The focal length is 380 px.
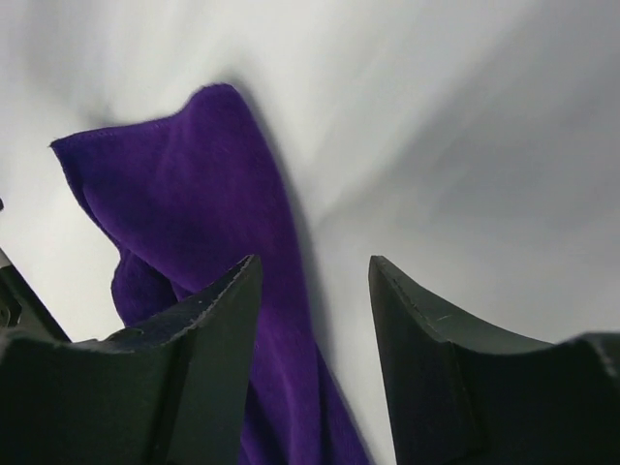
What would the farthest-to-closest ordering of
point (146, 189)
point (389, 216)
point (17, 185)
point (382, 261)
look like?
point (17, 185)
point (146, 189)
point (389, 216)
point (382, 261)

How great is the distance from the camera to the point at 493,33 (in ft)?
0.448

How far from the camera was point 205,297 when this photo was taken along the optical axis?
0.320 feet

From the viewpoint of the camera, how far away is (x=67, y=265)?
30.2 cm

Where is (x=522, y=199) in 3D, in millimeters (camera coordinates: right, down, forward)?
(84, -13, 144)

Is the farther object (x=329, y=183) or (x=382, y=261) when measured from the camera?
(x=329, y=183)

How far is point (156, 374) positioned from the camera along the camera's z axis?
2.23 inches

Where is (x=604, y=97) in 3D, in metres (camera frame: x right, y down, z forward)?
(0.103, -0.047, 0.126)

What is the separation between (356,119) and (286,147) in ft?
0.131

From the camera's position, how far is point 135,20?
216mm

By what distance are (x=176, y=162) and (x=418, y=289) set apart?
158mm

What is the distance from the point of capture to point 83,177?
0.229 m

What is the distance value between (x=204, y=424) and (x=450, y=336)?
55mm

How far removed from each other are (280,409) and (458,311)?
170mm

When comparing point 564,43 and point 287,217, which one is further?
point 287,217

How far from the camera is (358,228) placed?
0.580ft

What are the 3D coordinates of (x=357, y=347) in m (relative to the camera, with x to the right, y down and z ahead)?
(0.023, 0.062, 0.191)

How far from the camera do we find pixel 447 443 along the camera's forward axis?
0.205 feet

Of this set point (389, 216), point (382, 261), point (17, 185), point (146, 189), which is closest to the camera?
point (382, 261)

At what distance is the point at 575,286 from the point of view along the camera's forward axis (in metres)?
0.141

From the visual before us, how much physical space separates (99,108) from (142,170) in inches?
2.81

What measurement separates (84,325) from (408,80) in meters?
0.323

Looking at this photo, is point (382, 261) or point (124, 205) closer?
point (382, 261)
